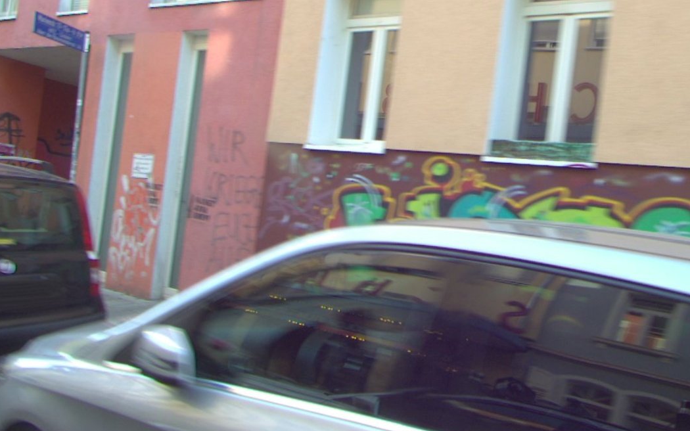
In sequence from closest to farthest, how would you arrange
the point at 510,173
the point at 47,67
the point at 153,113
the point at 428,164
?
the point at 510,173 < the point at 428,164 < the point at 153,113 < the point at 47,67

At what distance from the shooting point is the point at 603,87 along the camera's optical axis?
16.0 feet

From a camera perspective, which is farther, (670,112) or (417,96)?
(417,96)

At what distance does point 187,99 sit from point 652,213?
5905mm

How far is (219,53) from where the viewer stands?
7940mm

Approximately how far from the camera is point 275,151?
7.04 m

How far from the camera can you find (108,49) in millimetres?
9357

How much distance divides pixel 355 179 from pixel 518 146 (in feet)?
5.52

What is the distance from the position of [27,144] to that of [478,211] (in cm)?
932

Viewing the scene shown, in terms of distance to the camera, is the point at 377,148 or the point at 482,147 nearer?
the point at 482,147

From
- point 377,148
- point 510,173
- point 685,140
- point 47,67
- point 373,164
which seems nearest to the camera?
point 685,140

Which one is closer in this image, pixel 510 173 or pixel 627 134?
pixel 627 134

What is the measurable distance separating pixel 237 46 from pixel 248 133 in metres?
1.01

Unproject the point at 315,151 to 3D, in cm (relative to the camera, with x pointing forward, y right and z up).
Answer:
(672, -28, 62)

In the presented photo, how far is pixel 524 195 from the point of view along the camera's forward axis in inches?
208

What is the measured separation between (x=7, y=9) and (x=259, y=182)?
6493 millimetres

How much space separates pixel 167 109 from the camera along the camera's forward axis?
842cm

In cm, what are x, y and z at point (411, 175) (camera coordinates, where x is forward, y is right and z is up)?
(596, 63, 36)

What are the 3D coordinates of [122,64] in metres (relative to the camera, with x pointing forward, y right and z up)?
(9.43, -3.00, 1.99)

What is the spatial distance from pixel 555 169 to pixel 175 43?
17.3ft

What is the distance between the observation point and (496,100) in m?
5.54

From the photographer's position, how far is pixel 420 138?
5941 millimetres

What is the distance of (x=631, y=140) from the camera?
477cm
